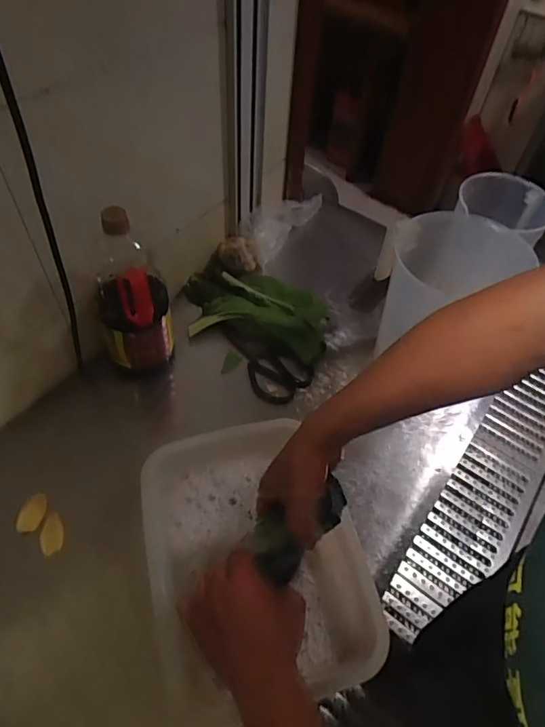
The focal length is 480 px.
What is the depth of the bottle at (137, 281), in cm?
72.1
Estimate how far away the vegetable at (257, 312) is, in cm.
90.0
